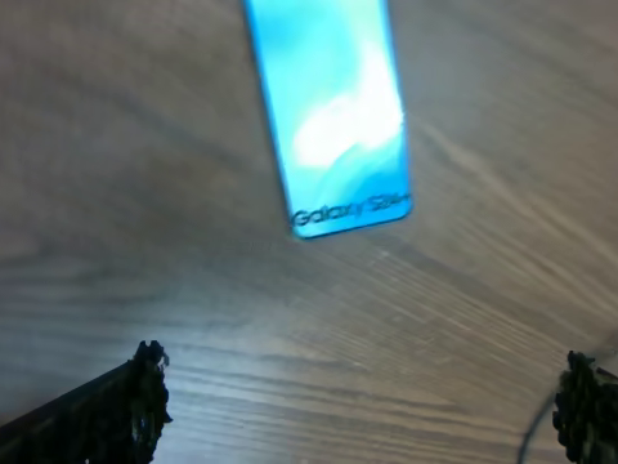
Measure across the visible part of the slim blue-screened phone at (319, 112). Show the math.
Actual size ≈ 7.4 cm
Endpoints: (271, 120), (399, 99)
Apparent size = sqrt((399 - 271)^2 + (120 - 99)^2) = 130 px
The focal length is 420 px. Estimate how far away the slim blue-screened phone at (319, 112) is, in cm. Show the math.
Depth = focal length * actual size / apparent size = 420 * 7.4 / 130 = 23.9 cm
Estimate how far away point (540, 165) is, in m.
0.287
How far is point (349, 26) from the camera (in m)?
0.227
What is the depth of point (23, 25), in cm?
20.0
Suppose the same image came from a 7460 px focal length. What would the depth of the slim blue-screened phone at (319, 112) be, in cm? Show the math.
Depth = focal length * actual size / apparent size = 7460 * 7.4 / 130 = 424.6 cm
